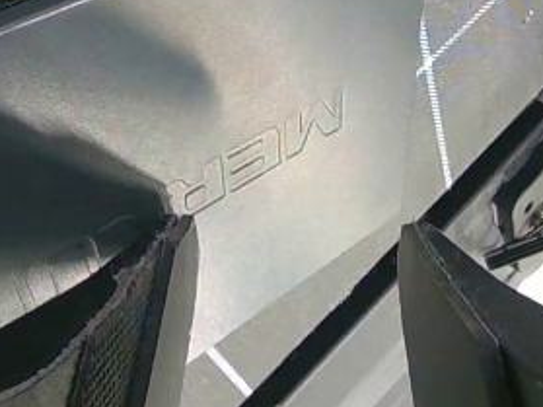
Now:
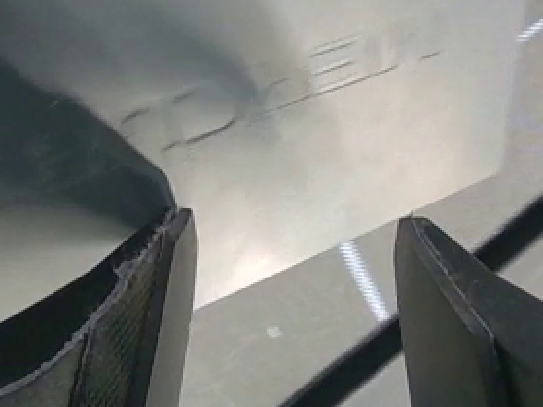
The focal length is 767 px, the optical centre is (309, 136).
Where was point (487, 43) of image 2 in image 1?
[327, 170]
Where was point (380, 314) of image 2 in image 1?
[247, 390]
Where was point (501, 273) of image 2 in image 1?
[358, 325]
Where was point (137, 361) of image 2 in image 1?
on the gripper
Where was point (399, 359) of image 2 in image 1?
out of view
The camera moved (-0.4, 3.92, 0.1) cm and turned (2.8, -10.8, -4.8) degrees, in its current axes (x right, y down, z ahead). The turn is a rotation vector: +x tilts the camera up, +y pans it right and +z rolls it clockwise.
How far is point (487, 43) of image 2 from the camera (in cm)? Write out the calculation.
In image 1: (327, 170)
Lens distortion: small
With the camera's turn undone = (327, 170) rotated by (-2.8, 10.8, 4.8) degrees = (470, 217)
Parallax in y = 217 − 43 = 174 px
Pixels from centre = 217 − 136 = 81 px
Depth = (focal length × move down − pixels from centre × move ahead) / parallax = (767 × 3.92 − 81 × 0.1) / 174 = (3006.64 − 8.1) / 174 = 2998.54 / 174 = 17.2 cm
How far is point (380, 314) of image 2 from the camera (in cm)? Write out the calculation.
In image 1: (247, 390)
Lens distortion: small
With the camera's turn undone = (247, 390) rotated by (-2.8, 10.8, 4.8) degrees = (369, 432)
Parallax in y = 432 − 314 = 118 px
Pixels from centre = 432 − 136 = 296 px
Depth = (focal length × move down − pixels from centre × move ahead) / parallax = (767 × 3.92 − 296 × 0.1) / 118 = (3006.64 − 29.6) / 118 = 2977.04 / 118 = 25.2 cm
